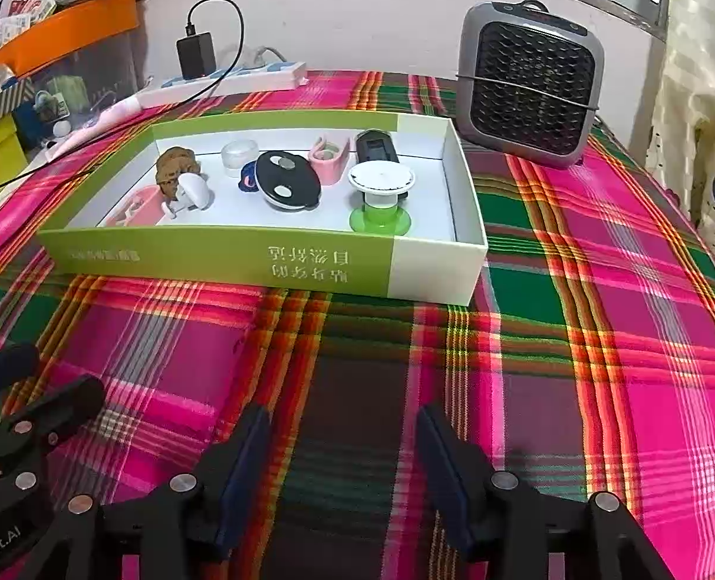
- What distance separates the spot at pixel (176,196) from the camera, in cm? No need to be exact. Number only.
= 20
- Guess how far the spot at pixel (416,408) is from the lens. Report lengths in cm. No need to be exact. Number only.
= 13
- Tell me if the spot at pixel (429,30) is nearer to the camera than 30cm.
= No
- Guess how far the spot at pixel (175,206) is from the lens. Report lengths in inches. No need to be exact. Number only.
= 8
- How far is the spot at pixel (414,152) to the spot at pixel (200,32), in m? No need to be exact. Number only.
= 0.52
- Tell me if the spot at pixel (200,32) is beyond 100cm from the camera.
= No
